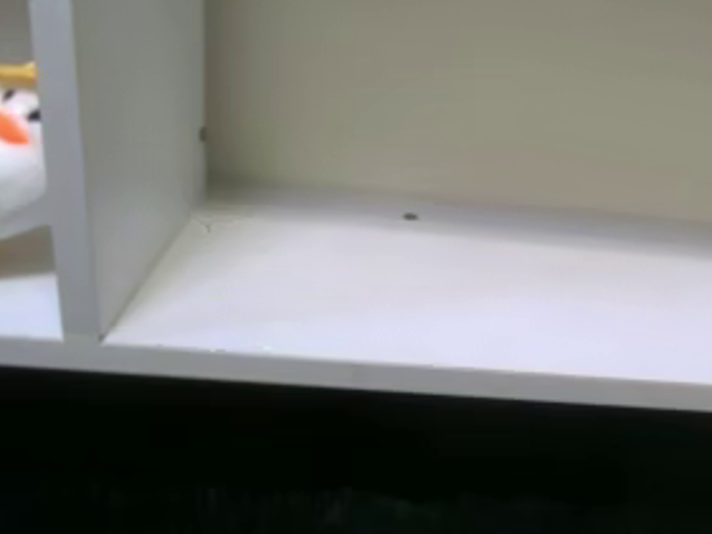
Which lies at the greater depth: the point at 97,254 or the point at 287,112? The point at 287,112.
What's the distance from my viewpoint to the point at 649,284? 39.6cm.
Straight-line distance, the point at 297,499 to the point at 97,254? 14.4cm.
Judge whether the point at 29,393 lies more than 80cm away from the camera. No.
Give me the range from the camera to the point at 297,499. 38.2cm.
